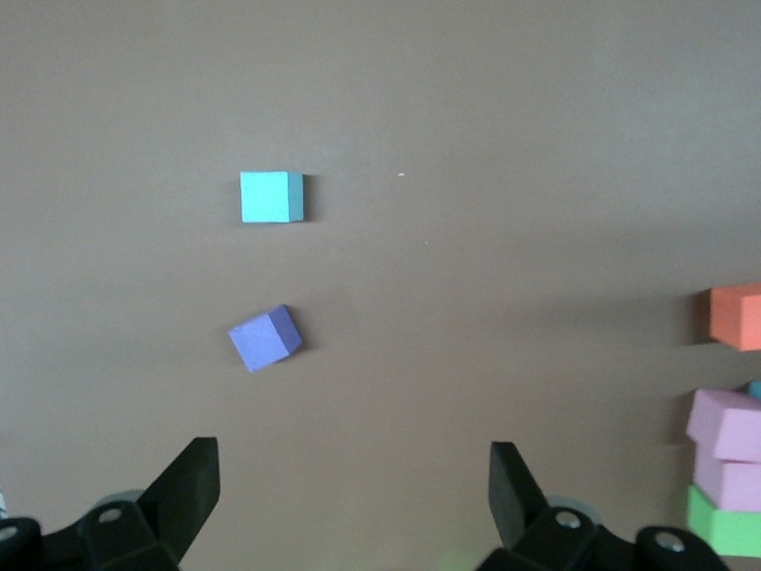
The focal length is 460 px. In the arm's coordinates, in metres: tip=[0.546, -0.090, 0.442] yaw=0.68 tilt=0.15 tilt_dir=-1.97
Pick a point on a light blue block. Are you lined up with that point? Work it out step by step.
Light blue block: at (270, 195)
Where the gripper would land: (422, 283)
Offset right in the image ~ -0.174 m
Offset up in the image ~ 0.115 m
Image right, in the arm's axes = (cos(yaw), sin(yaw)) = (cos(0.68), sin(0.68)) = (0.778, 0.629)
Image up, in the arm's axes = (-sin(yaw), cos(yaw)) = (-0.629, 0.778)
Move = offset right * image right + offset up * image up = -0.174 * (0.778, 0.629) + 0.115 * (-0.629, 0.778) = (-0.208, -0.020) m
New position = tip + move = (0.546, -0.090) + (-0.208, -0.020) = (0.338, -0.110) m
Length of the move = sqrt((-0.208)**2 + (-0.020)**2) = 0.209 m
Lined up (within 0.02 m)? 0.209 >= 0.02, so no
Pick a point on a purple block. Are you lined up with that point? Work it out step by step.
Purple block: at (265, 339)
Where the gripper would land: (422, 283)
Offset right in the image ~ -0.195 m
Offset up in the image ~ -0.063 m
Image right, in the arm's axes = (cos(yaw), sin(yaw)) = (cos(0.68), sin(0.68)) = (0.778, 0.629)
Image up, in the arm's axes = (-sin(yaw), cos(yaw)) = (-0.629, 0.778)
Move = offset right * image right + offset up * image up = -0.195 * (0.778, 0.629) + (-0.063) * (-0.629, 0.778) = (-0.112, -0.172) m
New position = tip + move = (0.546, -0.090) + (-0.112, -0.172) = (0.434, -0.262) m
Length of the move = sqrt((-0.112)**2 + (-0.172)**2) = 0.205 m
Lined up (within 0.02 m)? 0.205 >= 0.02, so no
